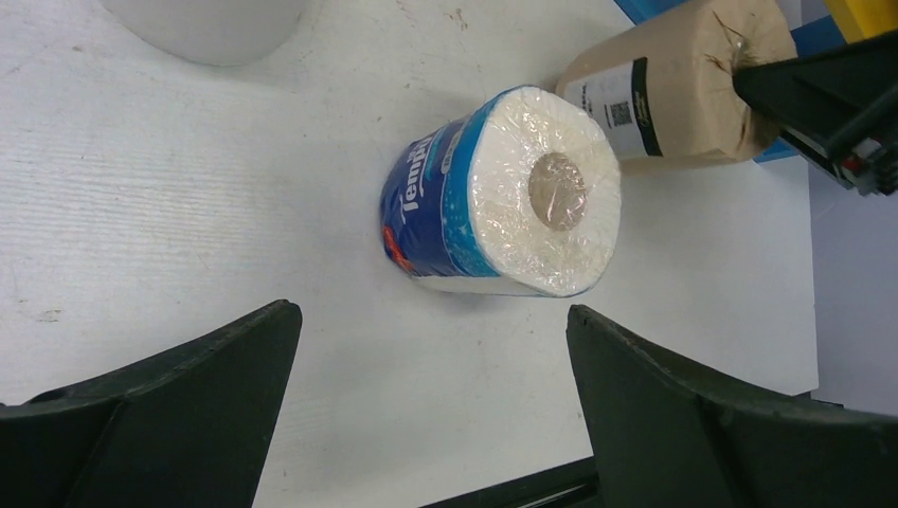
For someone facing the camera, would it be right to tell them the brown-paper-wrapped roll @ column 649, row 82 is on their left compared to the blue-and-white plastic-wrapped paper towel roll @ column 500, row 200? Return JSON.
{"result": "yes"}
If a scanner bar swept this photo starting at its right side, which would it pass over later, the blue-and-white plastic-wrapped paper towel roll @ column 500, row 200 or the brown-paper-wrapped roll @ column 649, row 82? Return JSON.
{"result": "the blue-and-white plastic-wrapped paper towel roll"}
